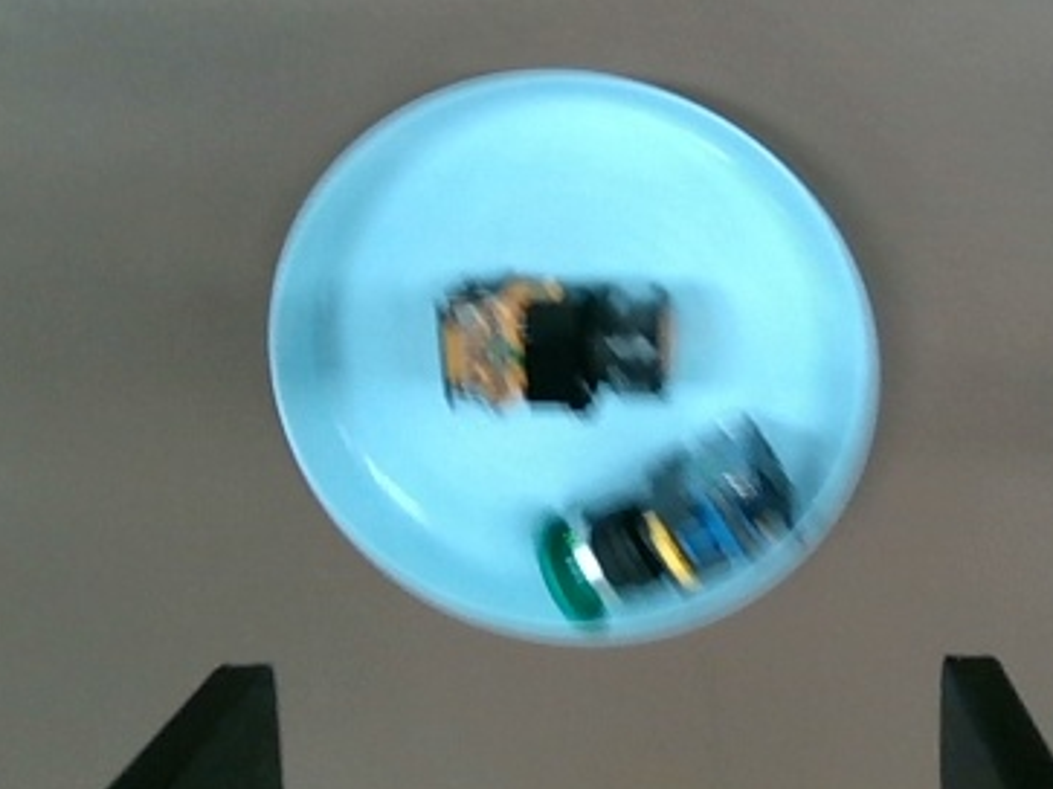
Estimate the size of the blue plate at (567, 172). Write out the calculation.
True size ≈ 18.8 cm
Edges: (271, 356), (877, 356)
Size in the image = 877 - 271 = 606 px
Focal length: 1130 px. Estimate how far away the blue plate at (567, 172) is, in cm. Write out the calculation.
Depth = focal length * true size / size in the image = 1130 * 18.8 / 606 = 35.1 cm
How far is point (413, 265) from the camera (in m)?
0.356
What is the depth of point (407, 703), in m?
0.405
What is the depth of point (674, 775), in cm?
40.8
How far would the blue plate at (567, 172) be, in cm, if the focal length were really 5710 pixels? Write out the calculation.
Depth = focal length * true size / size in the image = 5710 * 18.8 / 606 = 177.1 cm
